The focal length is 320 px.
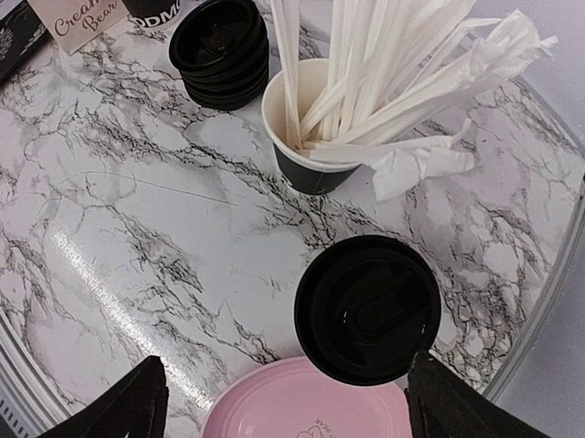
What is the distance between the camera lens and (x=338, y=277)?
17.7 cm

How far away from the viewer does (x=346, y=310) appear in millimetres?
163

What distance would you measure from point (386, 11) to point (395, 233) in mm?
212

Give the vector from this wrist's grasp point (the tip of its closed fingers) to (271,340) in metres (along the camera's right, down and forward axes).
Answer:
(-0.013, 0.060, 0.176)

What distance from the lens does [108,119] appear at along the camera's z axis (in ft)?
1.034

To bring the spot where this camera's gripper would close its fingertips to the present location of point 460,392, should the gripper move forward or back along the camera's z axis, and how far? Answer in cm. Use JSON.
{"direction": "back", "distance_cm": 2.9}

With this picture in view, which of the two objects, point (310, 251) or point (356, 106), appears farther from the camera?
point (310, 251)

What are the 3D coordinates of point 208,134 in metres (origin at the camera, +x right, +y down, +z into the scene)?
(-0.078, -0.085, 0.311)

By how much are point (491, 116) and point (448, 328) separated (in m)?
0.265

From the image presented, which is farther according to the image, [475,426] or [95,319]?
[95,319]

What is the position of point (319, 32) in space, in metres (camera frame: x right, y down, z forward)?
(0.043, -0.230, 0.347)

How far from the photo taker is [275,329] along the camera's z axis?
0.272 metres

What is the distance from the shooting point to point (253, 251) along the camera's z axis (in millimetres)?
287

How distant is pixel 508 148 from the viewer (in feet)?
1.049

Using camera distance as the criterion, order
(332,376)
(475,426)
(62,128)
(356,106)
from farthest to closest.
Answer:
(62,128) > (356,106) > (332,376) > (475,426)

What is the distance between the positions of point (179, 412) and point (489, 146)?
447 millimetres

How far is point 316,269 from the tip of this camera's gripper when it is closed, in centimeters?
8.9

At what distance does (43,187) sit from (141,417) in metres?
0.341

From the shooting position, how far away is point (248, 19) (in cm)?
23.3

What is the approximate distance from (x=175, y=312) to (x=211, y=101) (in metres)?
0.203

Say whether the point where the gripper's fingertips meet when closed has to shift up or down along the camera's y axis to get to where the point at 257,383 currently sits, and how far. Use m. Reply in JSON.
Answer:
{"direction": "down", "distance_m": 0.094}

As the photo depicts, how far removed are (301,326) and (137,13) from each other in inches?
15.32

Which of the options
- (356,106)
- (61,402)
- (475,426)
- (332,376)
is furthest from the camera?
(61,402)

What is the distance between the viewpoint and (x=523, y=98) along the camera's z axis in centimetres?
34.0

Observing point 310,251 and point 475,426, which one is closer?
point 475,426

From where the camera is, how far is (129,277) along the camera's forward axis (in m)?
0.278

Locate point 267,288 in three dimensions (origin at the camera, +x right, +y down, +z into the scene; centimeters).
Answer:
(-1.6, 6.5, 28.0)
